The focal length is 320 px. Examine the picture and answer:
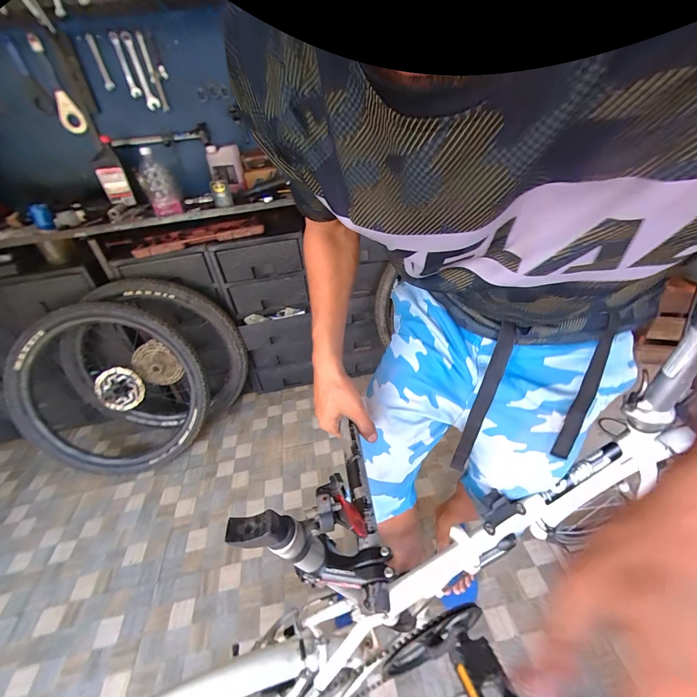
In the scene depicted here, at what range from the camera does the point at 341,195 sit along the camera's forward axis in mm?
258

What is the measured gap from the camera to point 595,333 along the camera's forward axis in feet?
1.368

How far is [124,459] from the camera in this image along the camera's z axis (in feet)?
4.192

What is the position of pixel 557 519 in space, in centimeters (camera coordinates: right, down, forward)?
(48.5, 39.8, 75.3)

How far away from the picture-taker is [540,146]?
0.150 meters

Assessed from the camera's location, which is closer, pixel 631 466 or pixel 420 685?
pixel 631 466

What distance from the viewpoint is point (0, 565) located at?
1.073 meters

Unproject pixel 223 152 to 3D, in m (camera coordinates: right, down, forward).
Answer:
(-0.493, -0.774, 1.282)

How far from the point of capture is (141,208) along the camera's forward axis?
123.6 centimetres

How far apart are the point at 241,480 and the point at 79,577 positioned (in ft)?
1.786

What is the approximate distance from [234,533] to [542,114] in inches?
14.82

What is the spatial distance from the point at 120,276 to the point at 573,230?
56.55 inches

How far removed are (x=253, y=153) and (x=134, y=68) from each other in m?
0.456

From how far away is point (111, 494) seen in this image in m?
1.277

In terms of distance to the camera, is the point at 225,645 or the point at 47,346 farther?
the point at 47,346

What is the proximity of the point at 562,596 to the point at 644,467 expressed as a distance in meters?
0.658

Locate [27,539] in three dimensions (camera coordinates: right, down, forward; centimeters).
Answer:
(-113.7, 67.8, 114.7)

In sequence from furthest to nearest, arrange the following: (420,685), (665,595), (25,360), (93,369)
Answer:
1. (93,369)
2. (25,360)
3. (420,685)
4. (665,595)

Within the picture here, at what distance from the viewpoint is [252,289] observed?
1.305 metres

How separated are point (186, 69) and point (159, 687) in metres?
1.899

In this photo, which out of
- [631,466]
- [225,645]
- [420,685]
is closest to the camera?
[631,466]

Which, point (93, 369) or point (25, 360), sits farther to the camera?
point (93, 369)

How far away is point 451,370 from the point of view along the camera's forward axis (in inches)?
20.60
